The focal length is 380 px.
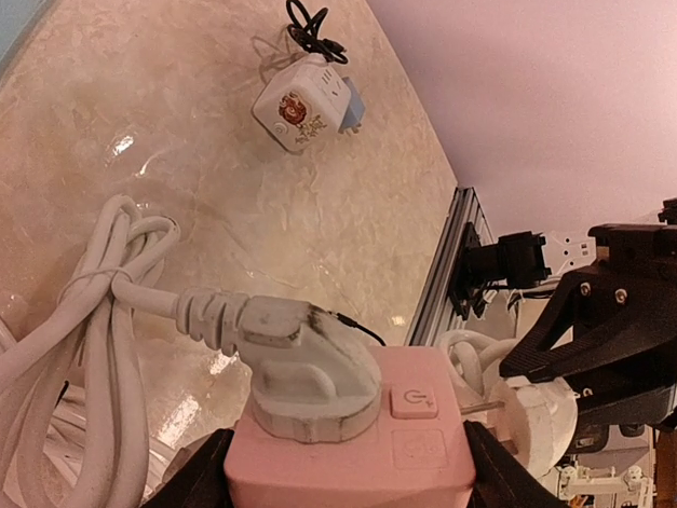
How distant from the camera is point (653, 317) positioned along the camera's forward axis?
10.8 centimetres

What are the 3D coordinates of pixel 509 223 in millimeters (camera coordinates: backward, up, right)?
(-805, 69, 386)

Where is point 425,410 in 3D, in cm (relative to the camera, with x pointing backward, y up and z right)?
(-8.9, -3.9, 2.2)

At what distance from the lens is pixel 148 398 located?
191 millimetres

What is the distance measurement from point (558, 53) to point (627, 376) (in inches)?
23.91

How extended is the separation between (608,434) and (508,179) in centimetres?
167.3

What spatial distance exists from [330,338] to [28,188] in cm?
18.4

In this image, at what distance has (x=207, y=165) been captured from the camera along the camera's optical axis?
0.836 ft

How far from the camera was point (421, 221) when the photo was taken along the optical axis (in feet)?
1.727

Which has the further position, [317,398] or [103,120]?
[103,120]

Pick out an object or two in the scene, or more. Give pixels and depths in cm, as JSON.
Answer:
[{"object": "white corded plug", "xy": [309, 365], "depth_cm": 8.3}]

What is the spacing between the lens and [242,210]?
0.275 meters

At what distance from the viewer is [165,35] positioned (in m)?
0.234

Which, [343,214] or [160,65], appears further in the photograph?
[343,214]

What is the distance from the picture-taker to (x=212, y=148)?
261 mm

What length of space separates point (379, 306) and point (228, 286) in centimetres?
19.1

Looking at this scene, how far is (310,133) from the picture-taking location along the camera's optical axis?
0.300m

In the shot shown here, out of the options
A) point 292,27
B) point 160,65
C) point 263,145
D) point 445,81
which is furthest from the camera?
point 445,81
